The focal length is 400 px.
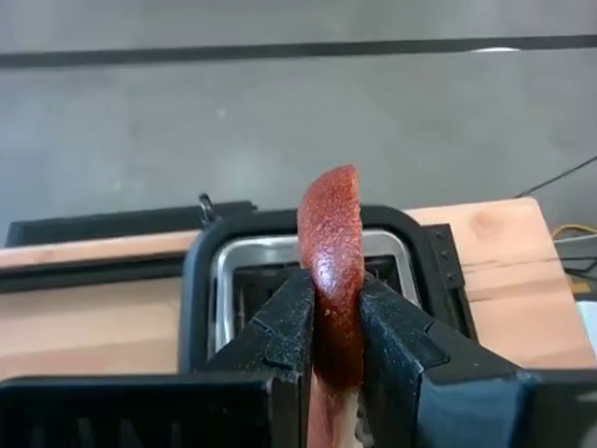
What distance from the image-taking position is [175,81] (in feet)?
5.12

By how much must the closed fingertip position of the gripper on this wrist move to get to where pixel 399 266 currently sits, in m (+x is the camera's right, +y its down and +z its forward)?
(0.037, 0.003, 0.094)

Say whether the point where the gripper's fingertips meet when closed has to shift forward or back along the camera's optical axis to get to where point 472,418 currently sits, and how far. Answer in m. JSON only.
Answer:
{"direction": "back", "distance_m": 0.060}

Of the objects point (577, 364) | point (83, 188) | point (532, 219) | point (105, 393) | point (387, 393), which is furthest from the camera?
point (83, 188)

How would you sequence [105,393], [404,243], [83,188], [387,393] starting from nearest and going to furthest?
[105,393]
[387,393]
[404,243]
[83,188]

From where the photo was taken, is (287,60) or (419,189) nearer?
(419,189)

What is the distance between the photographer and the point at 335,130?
4.869 ft

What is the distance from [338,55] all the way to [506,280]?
143.2 centimetres

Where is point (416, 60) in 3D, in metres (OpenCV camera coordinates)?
(0.478, -0.664, 1.629)

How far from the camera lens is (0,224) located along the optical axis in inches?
52.09

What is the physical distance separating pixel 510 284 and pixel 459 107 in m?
1.31

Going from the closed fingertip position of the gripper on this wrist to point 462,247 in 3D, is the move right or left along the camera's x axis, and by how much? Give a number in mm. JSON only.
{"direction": "right", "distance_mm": 156}

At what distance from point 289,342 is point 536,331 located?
39.8cm

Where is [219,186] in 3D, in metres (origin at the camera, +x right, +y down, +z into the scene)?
(-0.265, -0.128, 1.383)

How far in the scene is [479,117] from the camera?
152.8cm

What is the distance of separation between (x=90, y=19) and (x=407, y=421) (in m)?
2.04

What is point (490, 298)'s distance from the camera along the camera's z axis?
39.4cm

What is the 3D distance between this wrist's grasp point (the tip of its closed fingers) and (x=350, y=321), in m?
0.02

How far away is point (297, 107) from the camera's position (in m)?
1.52

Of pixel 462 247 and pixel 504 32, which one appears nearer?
pixel 462 247

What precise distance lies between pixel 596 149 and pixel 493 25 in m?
0.69

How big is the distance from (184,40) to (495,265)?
160.6cm

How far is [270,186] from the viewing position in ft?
4.54

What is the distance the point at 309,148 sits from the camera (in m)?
1.45

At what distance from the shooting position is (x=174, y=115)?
4.915 feet

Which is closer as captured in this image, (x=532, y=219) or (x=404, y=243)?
(x=404, y=243)

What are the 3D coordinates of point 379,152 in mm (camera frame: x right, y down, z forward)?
(293, -256, 1449)
